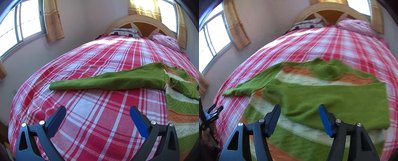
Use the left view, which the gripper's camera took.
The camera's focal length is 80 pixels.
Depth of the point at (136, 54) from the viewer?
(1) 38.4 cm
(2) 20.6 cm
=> (1)
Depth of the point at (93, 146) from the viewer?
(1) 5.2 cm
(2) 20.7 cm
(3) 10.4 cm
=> (3)
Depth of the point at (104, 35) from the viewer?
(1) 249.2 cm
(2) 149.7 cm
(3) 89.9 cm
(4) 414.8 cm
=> (2)
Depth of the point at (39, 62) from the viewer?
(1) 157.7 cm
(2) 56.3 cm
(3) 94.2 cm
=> (3)
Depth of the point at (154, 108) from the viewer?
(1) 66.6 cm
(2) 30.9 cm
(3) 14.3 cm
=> (3)
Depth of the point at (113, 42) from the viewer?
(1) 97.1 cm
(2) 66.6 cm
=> (2)
